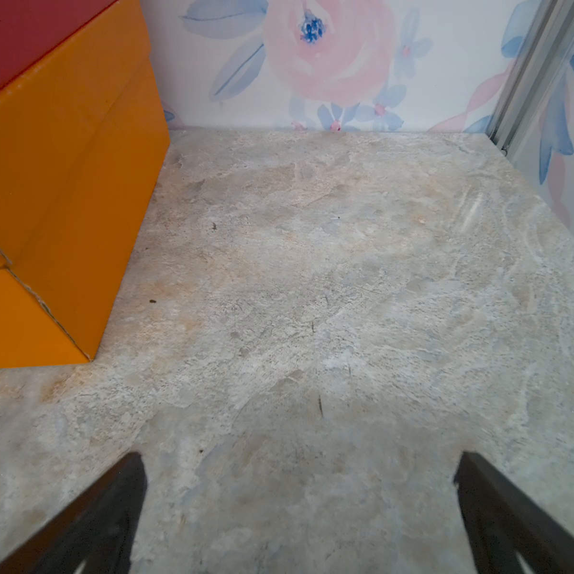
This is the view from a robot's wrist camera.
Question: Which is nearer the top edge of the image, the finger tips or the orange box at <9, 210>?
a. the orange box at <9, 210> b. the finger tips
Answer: a. the orange box at <9, 210>

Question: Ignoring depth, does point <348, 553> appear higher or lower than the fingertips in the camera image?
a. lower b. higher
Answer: a. lower

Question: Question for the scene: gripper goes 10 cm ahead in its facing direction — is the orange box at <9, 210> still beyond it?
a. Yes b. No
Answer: b. No

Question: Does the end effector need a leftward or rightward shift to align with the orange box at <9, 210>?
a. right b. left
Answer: b. left

